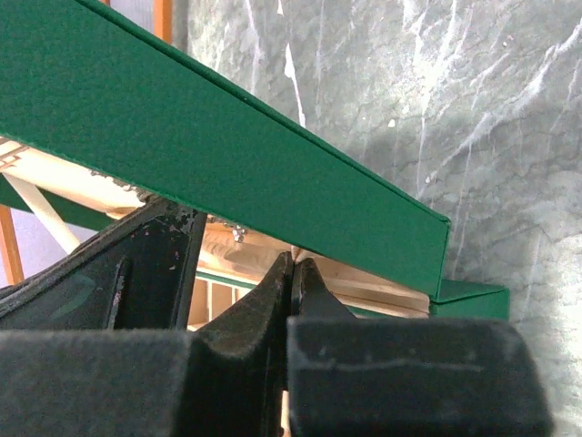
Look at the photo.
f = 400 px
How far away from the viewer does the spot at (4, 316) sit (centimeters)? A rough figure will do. 12 centimeters
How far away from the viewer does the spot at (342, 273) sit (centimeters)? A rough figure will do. 16 centimeters
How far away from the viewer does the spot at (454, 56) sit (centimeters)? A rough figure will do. 17 centimeters
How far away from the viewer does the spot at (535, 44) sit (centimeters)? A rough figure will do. 14 centimeters
